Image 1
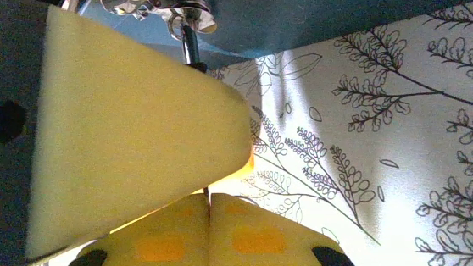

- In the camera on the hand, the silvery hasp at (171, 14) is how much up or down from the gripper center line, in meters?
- Around 0.048 metres up, I think.
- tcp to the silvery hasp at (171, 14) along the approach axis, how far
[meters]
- Looks like 0.034 metres.
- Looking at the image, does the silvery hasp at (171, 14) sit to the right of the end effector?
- no
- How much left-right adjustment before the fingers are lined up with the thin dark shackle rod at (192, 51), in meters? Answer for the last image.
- That's 0.005 metres left.
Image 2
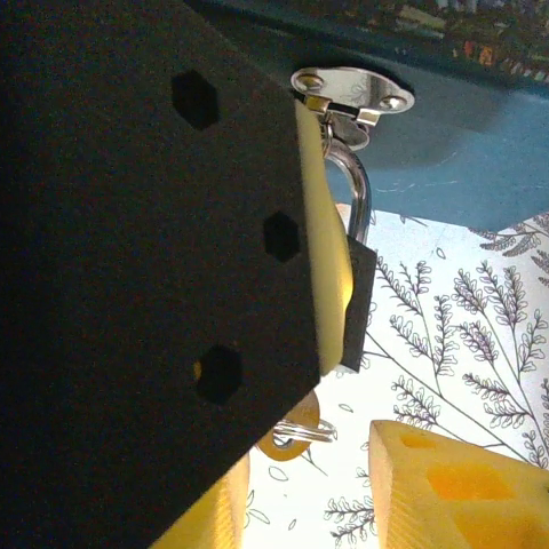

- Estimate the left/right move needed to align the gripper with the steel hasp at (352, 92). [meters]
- About 0.008 metres right.
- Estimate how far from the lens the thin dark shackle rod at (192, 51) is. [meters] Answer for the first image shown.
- The camera is 0.104 metres from the thin dark shackle rod at (192, 51).
